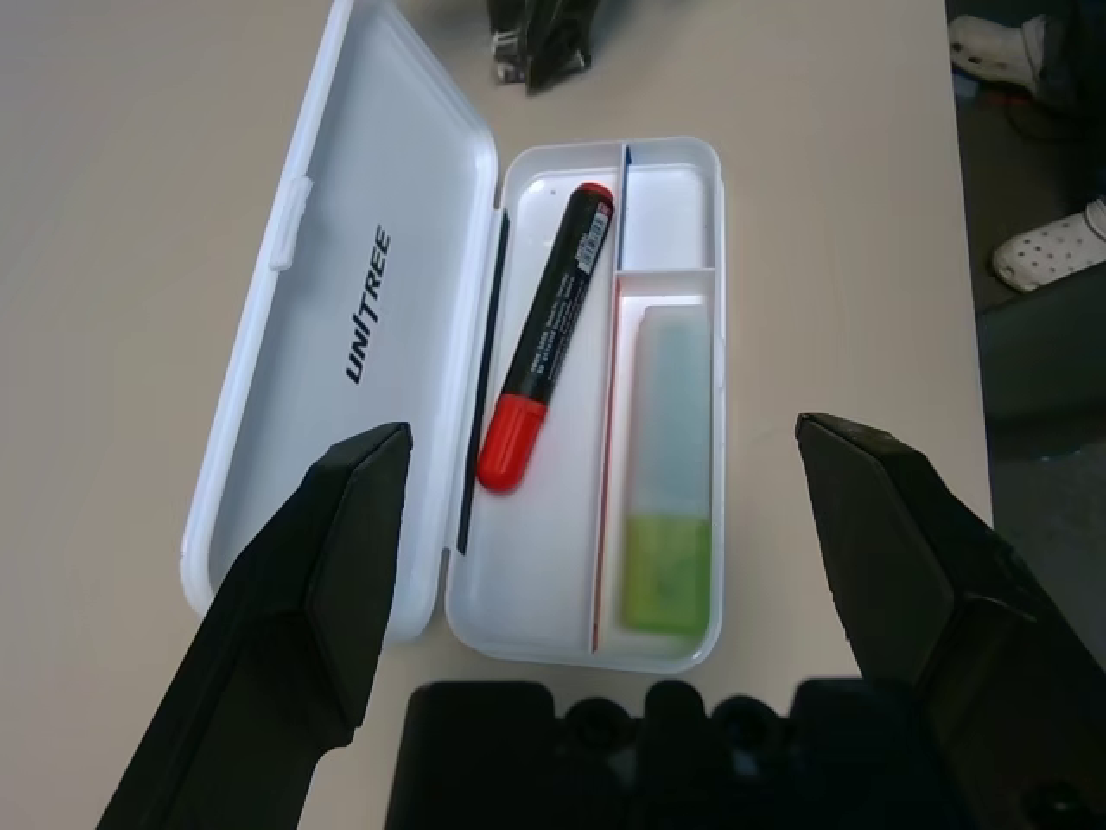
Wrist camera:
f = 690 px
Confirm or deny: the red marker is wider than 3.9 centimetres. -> No
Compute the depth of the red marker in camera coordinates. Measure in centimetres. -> ~24 centimetres
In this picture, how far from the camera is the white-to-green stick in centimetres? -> ~23 centimetres
